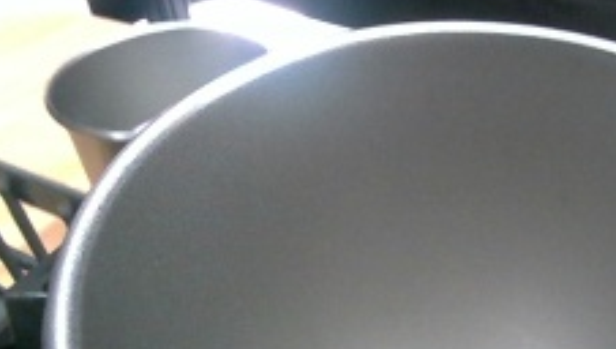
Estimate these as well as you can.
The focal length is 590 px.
> How much distance separates the camera from the surface at 426,134?
Approx. 8.7 cm
> which one is more distant the surface at 115,44 or the surface at 143,197
The surface at 115,44
> Can you estimate how far the surface at 298,137 is from the surface at 143,197?
Approx. 2.4 cm
> Let me know the depth of the surface at 298,137.
Approx. 8.0 cm
> What's the spatial distance between the surface at 115,44 and the surface at 426,134?
Approx. 18.0 cm
> Estimate depth: the surface at 475,137.
Approx. 8.7 cm
> Need depth of the surface at 500,36 from the camera.
Approx. 7.9 cm
